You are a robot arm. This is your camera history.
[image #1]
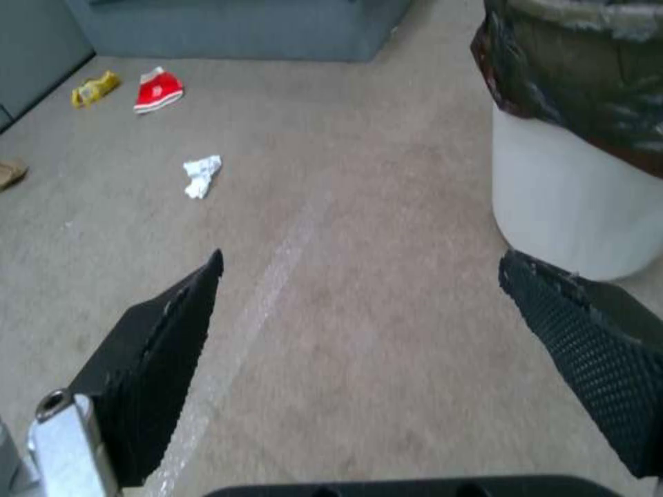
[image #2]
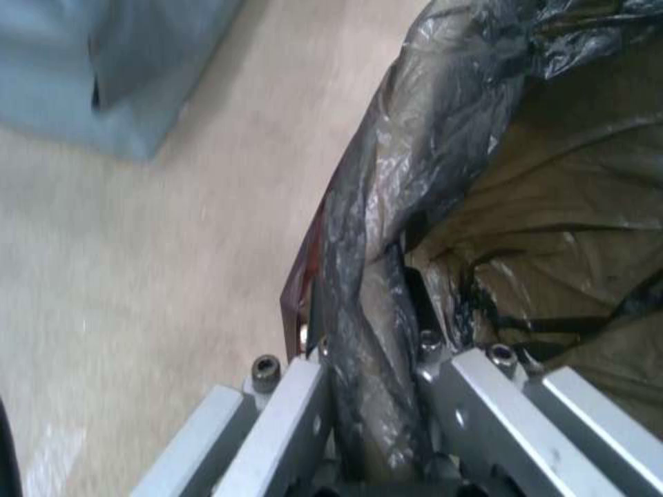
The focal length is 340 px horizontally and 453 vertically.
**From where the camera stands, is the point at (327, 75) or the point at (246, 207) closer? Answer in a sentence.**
The point at (246, 207) is in front.

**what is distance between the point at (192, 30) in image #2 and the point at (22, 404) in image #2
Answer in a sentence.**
That's roughly 48.6cm.

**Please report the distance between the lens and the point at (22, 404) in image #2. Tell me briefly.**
Estimated at 42.9cm.

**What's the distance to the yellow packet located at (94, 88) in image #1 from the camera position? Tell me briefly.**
127.5cm or so.

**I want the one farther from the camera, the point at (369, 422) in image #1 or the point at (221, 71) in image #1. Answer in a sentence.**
My answer is the point at (221, 71) in image #1.

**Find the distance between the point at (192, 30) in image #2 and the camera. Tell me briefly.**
About 57.7cm.

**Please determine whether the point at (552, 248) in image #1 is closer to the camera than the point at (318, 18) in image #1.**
Yes.

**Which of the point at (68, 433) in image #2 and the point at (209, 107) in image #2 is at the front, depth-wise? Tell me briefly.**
The point at (68, 433) in image #2, I think.

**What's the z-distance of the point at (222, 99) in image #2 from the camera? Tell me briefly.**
Estimated at 74.2cm.

